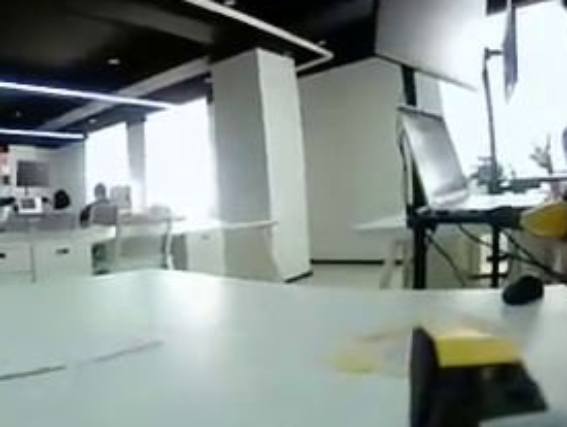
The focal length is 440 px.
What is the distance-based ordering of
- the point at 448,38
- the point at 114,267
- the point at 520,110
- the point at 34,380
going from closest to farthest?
the point at 34,380
the point at 448,38
the point at 114,267
the point at 520,110

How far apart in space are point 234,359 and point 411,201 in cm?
63.0

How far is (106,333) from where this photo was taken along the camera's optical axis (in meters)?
0.646

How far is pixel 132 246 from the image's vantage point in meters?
2.843

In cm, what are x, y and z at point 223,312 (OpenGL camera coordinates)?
(-10.6, -18.8, -79.9)

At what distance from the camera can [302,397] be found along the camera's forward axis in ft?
1.421

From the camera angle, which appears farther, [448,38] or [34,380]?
[448,38]

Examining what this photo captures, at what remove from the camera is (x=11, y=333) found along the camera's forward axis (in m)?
0.582

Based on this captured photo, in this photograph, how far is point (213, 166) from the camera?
505.8cm

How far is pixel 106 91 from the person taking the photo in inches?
223.19

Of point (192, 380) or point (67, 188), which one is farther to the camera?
point (67, 188)

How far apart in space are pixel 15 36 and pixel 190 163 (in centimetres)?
295.1

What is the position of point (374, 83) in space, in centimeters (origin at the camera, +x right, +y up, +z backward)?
(114.3, 151.8, -501.8)

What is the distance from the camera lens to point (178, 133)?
5952mm

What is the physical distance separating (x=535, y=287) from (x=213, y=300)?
0.633 metres

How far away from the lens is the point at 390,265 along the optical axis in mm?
2461

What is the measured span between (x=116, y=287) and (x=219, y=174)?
13.007 feet

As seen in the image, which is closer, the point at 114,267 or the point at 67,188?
the point at 114,267

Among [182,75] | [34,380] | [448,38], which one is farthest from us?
[182,75]

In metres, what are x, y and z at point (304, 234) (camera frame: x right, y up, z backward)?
(0.240, -0.238, -4.972)

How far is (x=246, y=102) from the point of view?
15.347 feet

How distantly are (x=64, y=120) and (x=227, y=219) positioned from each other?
3171mm

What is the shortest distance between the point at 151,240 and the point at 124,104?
378.3 centimetres
